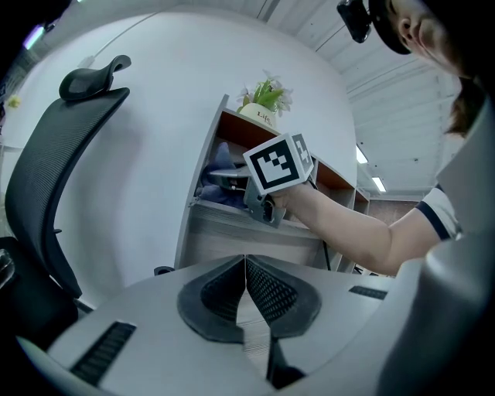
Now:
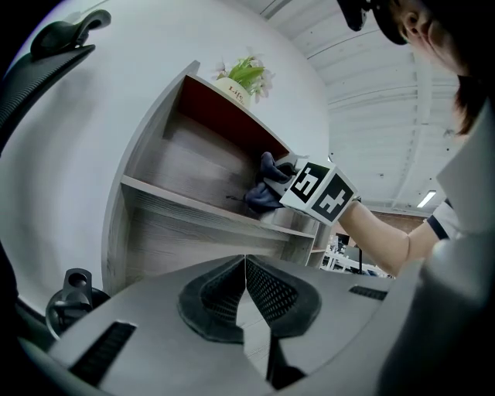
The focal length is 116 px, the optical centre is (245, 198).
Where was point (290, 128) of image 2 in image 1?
[314, 131]
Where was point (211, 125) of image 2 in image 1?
[245, 145]
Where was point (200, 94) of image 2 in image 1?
[235, 124]
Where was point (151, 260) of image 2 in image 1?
[205, 258]
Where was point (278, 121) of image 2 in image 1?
[302, 126]
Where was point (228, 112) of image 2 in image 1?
[260, 135]
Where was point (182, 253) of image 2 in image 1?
[231, 251]
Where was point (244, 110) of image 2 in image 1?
[273, 133]
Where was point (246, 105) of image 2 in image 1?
[273, 125]
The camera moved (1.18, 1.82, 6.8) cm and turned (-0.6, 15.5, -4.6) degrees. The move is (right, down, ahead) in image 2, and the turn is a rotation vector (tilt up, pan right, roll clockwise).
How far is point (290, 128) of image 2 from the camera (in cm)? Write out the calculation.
Same point in image 1: (314, 131)
Lens distortion: too large to triangulate
Depth by eye ≈ 49.1 cm
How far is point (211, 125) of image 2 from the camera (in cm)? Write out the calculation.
Same point in image 1: (245, 145)
Lens distortion: too large to triangulate
Depth by eye ≈ 28.7 cm
